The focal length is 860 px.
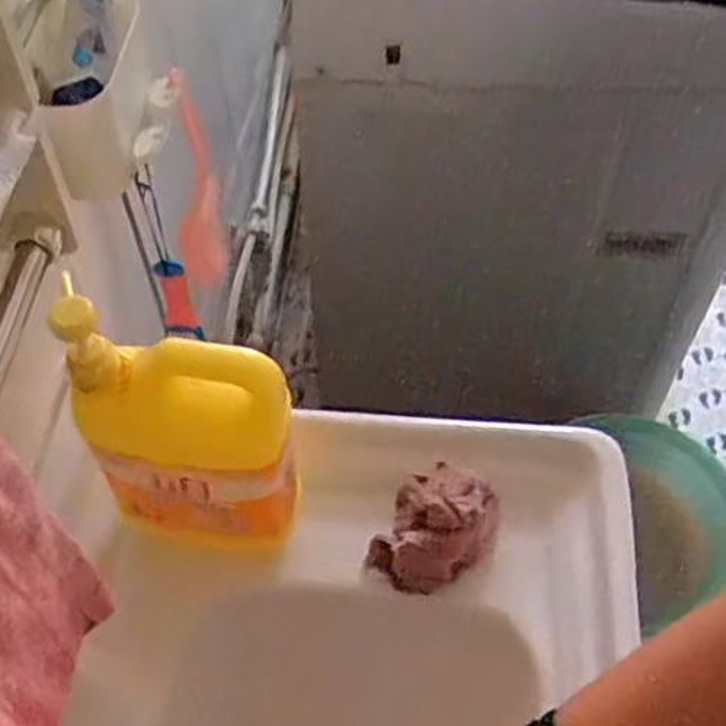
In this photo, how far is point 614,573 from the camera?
2.167 feet

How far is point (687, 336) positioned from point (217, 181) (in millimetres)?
701

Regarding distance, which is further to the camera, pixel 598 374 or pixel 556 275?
pixel 598 374

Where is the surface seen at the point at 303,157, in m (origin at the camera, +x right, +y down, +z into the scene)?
(-0.074, -0.246, 1.055)

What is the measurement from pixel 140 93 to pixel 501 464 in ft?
1.280

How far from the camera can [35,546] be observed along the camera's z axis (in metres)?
0.436

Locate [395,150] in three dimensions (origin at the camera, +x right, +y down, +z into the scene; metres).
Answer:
(0.034, -0.242, 1.013)

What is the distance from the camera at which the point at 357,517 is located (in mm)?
684

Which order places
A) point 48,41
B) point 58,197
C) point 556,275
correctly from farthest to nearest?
point 556,275 > point 48,41 > point 58,197

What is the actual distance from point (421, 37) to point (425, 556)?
53.3 centimetres

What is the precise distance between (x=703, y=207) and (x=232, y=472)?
736mm

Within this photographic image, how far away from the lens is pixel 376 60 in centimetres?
91.7

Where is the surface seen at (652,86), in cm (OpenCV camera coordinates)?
(28.3, -27.1, 90.1)

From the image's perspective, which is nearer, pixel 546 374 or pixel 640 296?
pixel 640 296

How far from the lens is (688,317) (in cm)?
121.9

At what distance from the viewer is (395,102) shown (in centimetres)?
95.3

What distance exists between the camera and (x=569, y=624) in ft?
2.168

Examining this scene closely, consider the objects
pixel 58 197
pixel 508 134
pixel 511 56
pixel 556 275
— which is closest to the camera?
pixel 58 197

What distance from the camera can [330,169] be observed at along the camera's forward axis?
105.6cm

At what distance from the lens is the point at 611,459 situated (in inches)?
26.61

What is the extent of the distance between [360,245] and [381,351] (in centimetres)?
21.5

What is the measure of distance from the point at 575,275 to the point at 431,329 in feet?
0.735

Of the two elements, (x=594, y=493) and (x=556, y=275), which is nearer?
(x=594, y=493)
